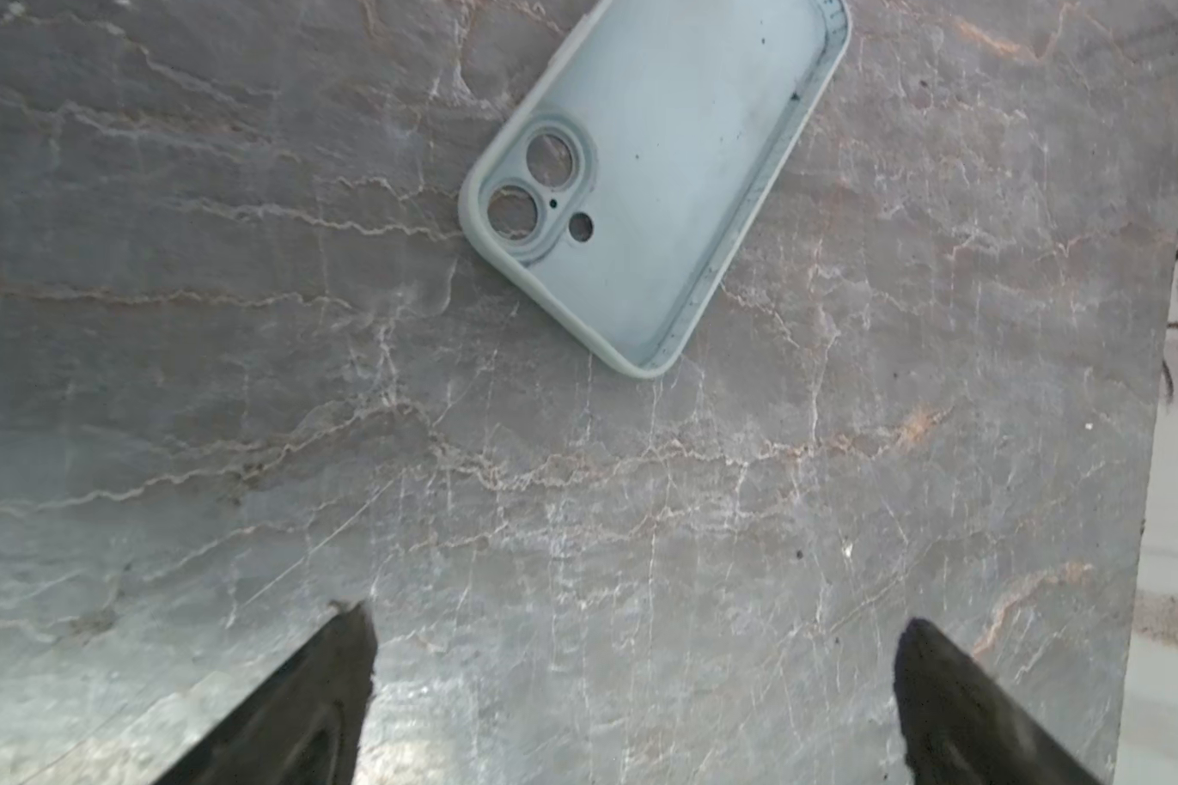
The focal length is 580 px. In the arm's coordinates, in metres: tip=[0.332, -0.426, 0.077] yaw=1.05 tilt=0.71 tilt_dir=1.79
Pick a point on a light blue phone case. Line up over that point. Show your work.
Light blue phone case: pixel (656, 110)
Where the gripper would land: (492, 521)
Error right in the picture ≈ 0.051 m
Error up in the picture ≈ 0.108 m
Picture right, in the arm's axes = (cos(yaw), sin(yaw)) = (cos(1.05), sin(1.05)) = (0.498, 0.867)
Picture up, in the arm's axes = (-sin(yaw), cos(yaw)) = (-0.867, 0.498)
Move = error right × picture right + error up × picture up = 0.051 × (0.498, 0.867) + 0.108 × (-0.867, 0.498) = (-0.068, 0.098) m
Target = tip + move = (0.332, -0.426) + (-0.068, 0.098) = (0.264, -0.328) m
Distance to move = √((-0.068)² + 0.098²) = 0.119 m
Already lined up (within 0.02 m)? 0.119 ≥ 0.02, so no
